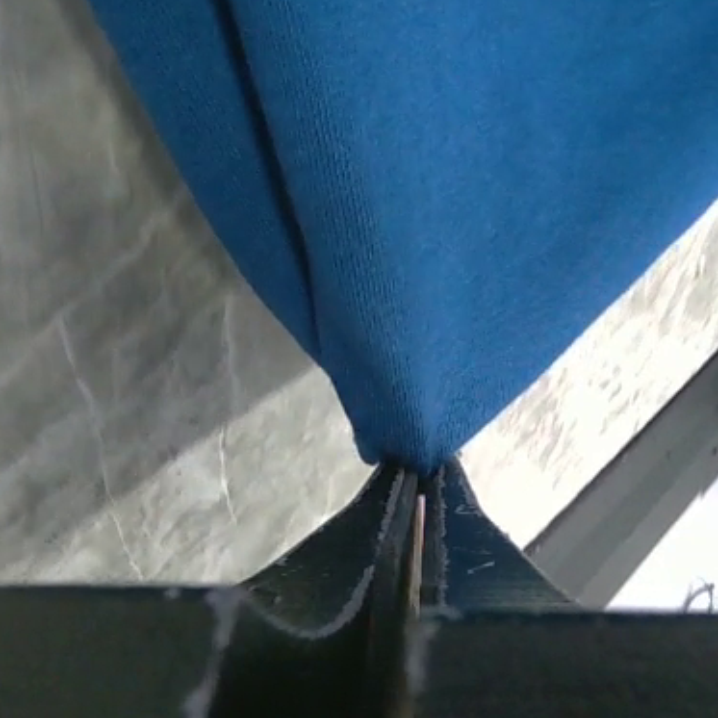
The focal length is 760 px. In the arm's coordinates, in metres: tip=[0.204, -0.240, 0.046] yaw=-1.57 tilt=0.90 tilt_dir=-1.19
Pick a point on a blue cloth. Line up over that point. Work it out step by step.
Blue cloth: pixel (441, 118)
Going straight down, the gripper lands at: (304, 389)
Gap right in the picture ≈ 0.023 m
Gap up in the picture ≈ 0.060 m
Picture right, in the arm's axes = (cos(yaw), sin(yaw)) = (cos(-1.57), sin(-1.57)) = (0.001, -1.000)
Picture up, in the arm's axes = (-sin(yaw), cos(yaw)) = (1.000, 0.001)
Move = gap right × picture right + gap up × picture up = 0.023 × (0.001, -1.000) + 0.060 × (1.000, 0.001) = (0.060, -0.023) m
Target = tip + move = (0.204, -0.240) + (0.060, -0.023) = (0.264, -0.263) m
Distance to move = √(0.060² + (-0.023)²) = 0.064 m
Lined up to begin with (within 0.02 m)? 0.064 ≥ 0.02, so no
